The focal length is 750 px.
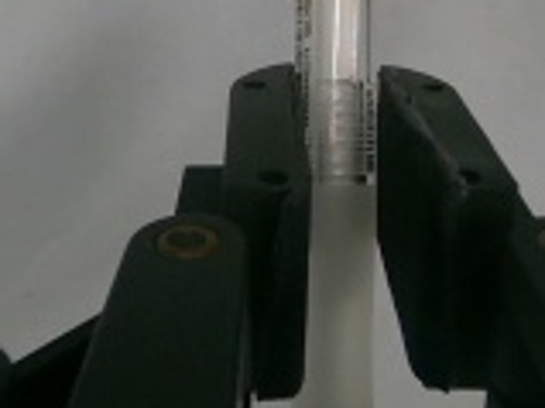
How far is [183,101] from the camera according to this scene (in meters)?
0.15

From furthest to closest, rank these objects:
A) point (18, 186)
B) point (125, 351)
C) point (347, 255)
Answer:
point (18, 186), point (347, 255), point (125, 351)

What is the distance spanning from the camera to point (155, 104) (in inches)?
5.90

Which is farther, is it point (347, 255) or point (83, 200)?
point (83, 200)

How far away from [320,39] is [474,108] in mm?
87

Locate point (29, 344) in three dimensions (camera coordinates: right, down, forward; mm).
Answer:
(-46, 26, 146)

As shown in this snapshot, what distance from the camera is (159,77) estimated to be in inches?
5.89

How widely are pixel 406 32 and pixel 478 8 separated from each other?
0.064 feet

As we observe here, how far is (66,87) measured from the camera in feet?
0.48

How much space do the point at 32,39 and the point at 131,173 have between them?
3.2 centimetres

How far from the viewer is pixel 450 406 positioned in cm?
17.1

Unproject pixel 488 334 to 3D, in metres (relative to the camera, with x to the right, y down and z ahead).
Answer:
(0.024, 0.014, 0.083)

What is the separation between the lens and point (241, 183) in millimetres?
79

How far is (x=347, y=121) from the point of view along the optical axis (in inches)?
3.65

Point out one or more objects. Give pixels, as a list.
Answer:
- clear pen (334,56)

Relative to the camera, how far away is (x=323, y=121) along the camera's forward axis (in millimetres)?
93

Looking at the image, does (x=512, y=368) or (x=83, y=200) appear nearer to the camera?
(x=512, y=368)

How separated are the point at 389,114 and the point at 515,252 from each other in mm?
28
